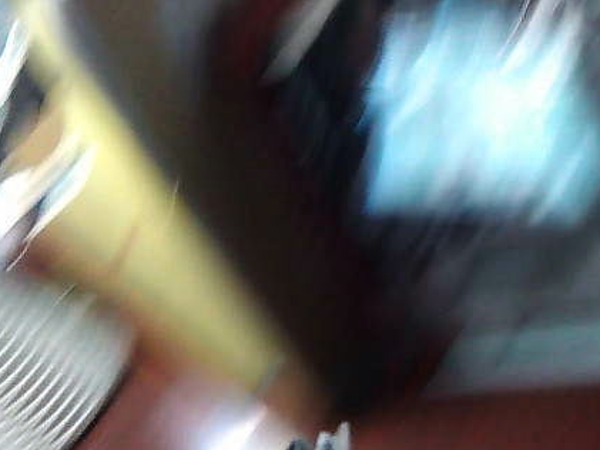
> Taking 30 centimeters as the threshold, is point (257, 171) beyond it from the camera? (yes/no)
yes
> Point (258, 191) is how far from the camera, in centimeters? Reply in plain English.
The distance between the lens and point (258, 191) is 38.2 centimeters.
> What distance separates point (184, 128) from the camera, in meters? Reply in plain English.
The z-distance from the camera to point (184, 128) is 0.318 meters.
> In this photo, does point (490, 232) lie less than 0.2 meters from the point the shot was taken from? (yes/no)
no
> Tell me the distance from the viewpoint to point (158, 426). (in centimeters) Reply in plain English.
Point (158, 426) sits 56.9 centimeters from the camera.
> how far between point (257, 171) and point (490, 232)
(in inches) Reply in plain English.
The segment joining point (257, 171) and point (490, 232) has a length of 5.5 inches.
